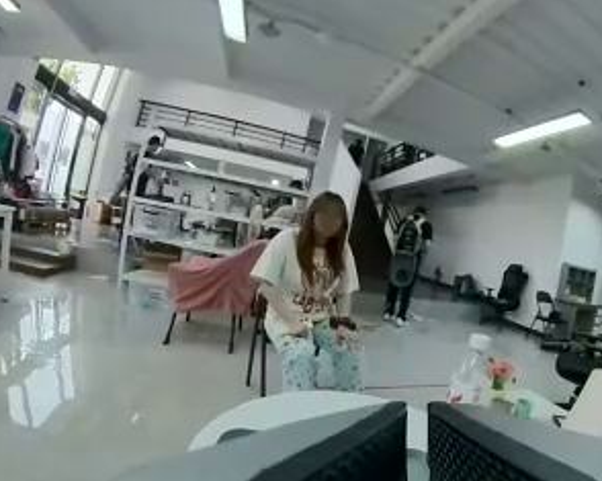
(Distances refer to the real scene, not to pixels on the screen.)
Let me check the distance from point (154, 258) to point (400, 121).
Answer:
11.7 ft
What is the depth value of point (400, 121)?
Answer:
13.6 ft
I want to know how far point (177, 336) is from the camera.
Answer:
8.2 ft
